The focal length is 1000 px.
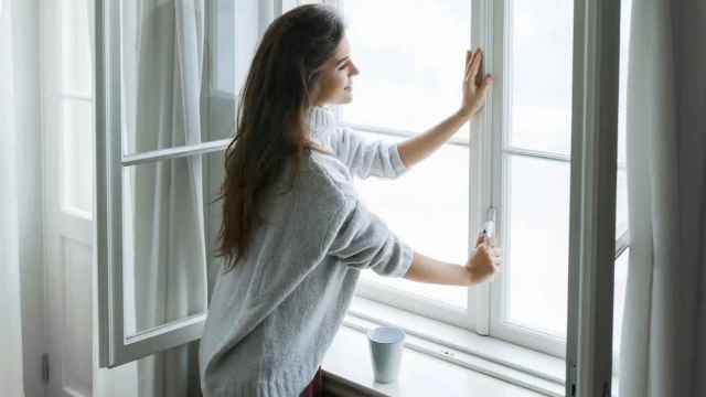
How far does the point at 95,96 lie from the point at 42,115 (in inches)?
47.9

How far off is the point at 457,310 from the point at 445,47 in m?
0.64

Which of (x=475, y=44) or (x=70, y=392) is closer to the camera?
(x=475, y=44)

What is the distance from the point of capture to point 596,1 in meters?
1.39

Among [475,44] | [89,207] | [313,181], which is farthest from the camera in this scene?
[89,207]

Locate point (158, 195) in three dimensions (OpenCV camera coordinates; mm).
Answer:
(-435, -6, 2240)

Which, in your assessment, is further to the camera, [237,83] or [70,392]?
[70,392]

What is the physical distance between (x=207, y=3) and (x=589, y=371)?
1.24 metres

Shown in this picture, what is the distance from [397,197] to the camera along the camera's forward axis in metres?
2.60

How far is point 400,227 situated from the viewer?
8.53 ft

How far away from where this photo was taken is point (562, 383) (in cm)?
215

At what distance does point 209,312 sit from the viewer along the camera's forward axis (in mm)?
2154

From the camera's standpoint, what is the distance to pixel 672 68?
5.32 feet

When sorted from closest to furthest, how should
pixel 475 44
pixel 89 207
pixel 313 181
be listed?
pixel 313 181 < pixel 475 44 < pixel 89 207

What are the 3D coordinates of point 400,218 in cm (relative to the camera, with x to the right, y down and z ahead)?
(12, 5, 260)

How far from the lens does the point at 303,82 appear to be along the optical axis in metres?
1.93

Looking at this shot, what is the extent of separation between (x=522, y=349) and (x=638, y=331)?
2.00 ft

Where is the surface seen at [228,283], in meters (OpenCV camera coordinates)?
(-0.26, 0.18, 2.08)

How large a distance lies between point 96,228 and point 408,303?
86 centimetres

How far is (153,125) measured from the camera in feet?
7.20

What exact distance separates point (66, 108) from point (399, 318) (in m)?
1.29

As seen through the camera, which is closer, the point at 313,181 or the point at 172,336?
the point at 313,181

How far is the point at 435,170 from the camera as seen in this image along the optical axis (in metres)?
2.47
